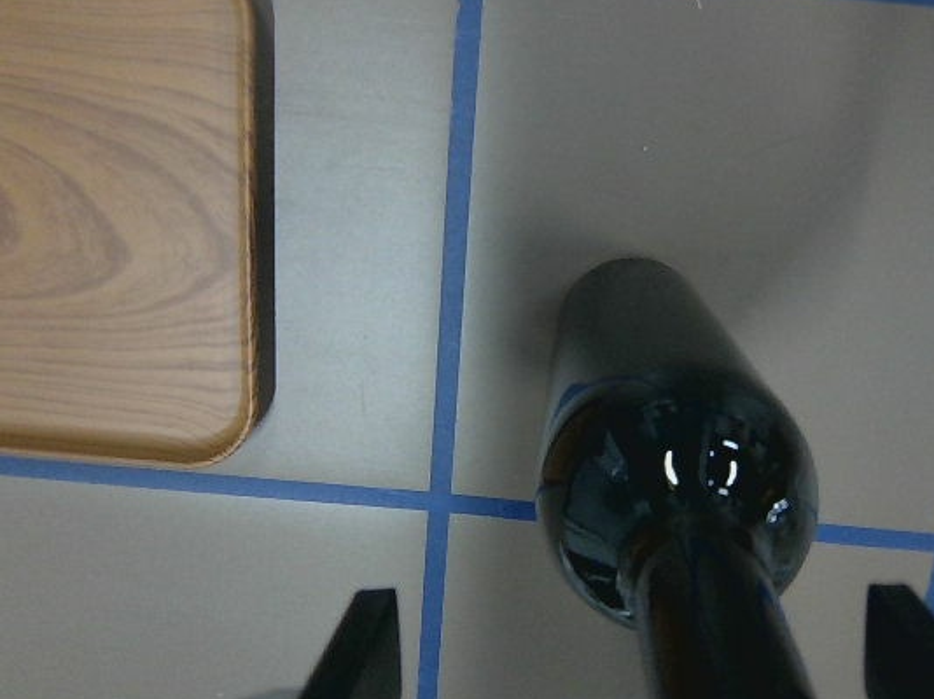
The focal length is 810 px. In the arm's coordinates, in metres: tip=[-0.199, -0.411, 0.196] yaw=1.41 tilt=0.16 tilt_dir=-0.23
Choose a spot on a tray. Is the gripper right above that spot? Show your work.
Tray: pixel (107, 194)
Going straight down, the gripper lands at: (627, 609)
Offset right in the image ≈ -0.206 m
Offset up in the image ≈ 0.060 m
Image right, in the arm's axes = (cos(yaw), sin(yaw)) = (cos(1.41), sin(1.41)) = (0.160, 0.987)
Image up, in the arm's axes = (-sin(yaw), cos(yaw)) = (-0.987, 0.160)
Move = offset right × image right + offset up × image up = -0.206 × (0.160, 0.987) + 0.060 × (-0.987, 0.160) = (-0.092, -0.194) m
Target = tip + move = (-0.199, -0.411) + (-0.092, -0.194) = (-0.291, -0.605) m
Distance to move = √((-0.092)² + (-0.194)²) = 0.215 m
Lined up (within 0.02 m)? 0.215 ≥ 0.02, so no
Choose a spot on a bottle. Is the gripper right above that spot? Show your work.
Bottle: pixel (676, 423)
Going straight down, the gripper lands at: (627, 609)
Offset right in the image ≈ 0.013 m
Offset up in the image ≈ 0.023 m
Image right, in the arm's axes = (cos(yaw), sin(yaw)) = (cos(1.41), sin(1.41)) = (0.160, 0.987)
Image up, in the arm's axes = (-sin(yaw), cos(yaw)) = (-0.987, 0.160)
Move = offset right × image right + offset up × image up = 0.013 × (0.160, 0.987) + 0.023 × (-0.987, 0.160) = (-0.021, 0.017) m
Target = tip + move = (-0.199, -0.411) + (-0.021, 0.017) = (-0.220, -0.394) m
Distance to move = √((-0.021)² + 0.017²) = 0.027 m
Lined up (within 0.02 m)? 0.027 ≥ 0.02, so no
